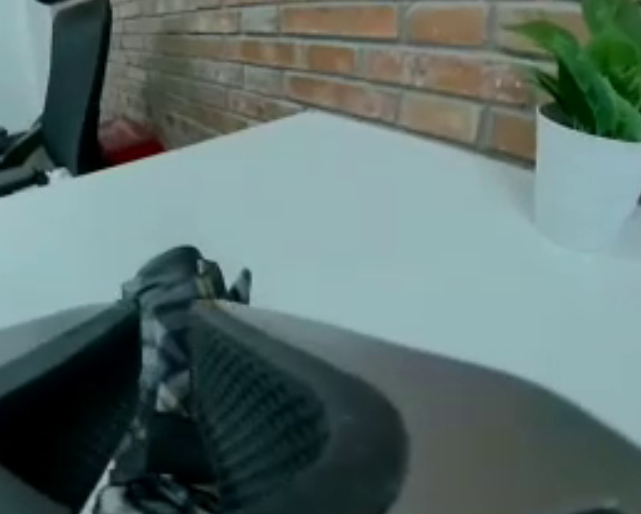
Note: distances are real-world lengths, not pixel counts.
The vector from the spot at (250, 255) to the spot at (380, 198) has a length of 16.2 cm.
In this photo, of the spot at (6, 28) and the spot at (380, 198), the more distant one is the spot at (6, 28).
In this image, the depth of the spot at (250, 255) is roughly 33.3 cm.
